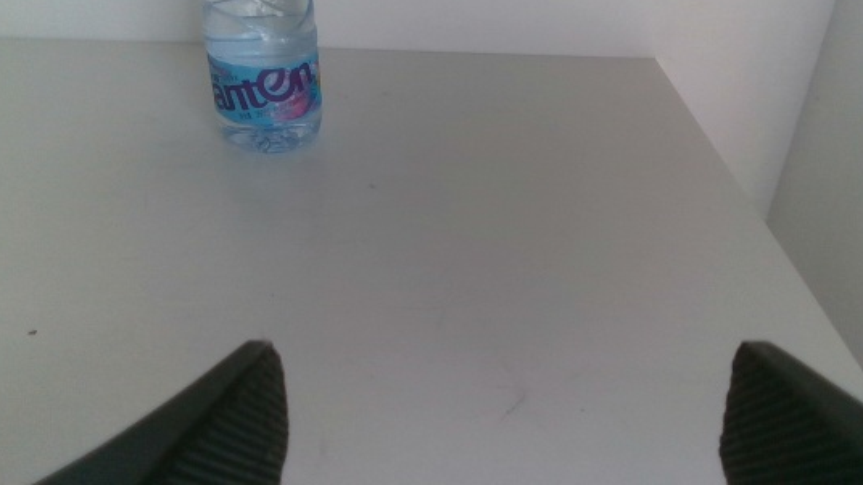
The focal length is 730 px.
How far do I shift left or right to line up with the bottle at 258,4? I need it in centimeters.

That's 13.1cm left.

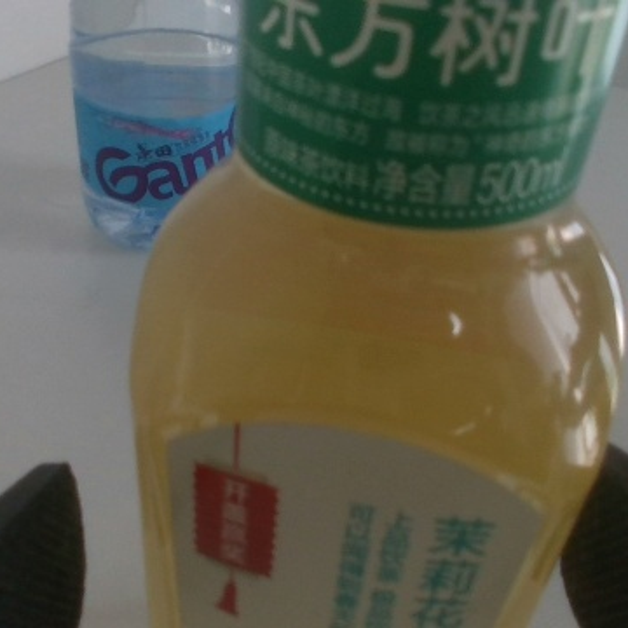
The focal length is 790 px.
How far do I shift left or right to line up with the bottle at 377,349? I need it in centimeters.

That's 1.9cm right.

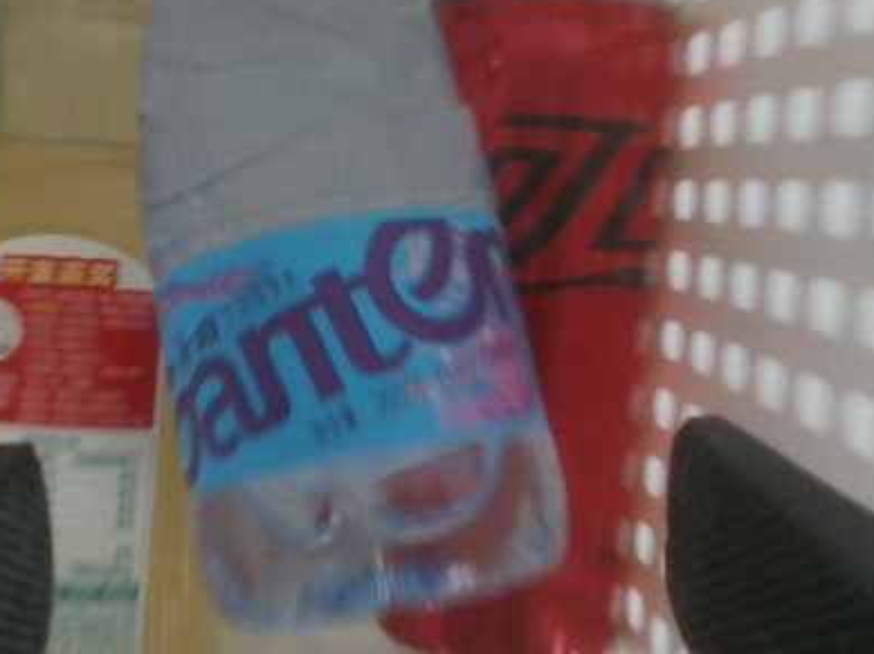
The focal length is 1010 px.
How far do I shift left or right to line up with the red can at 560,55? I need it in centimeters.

That's 4.5cm right.

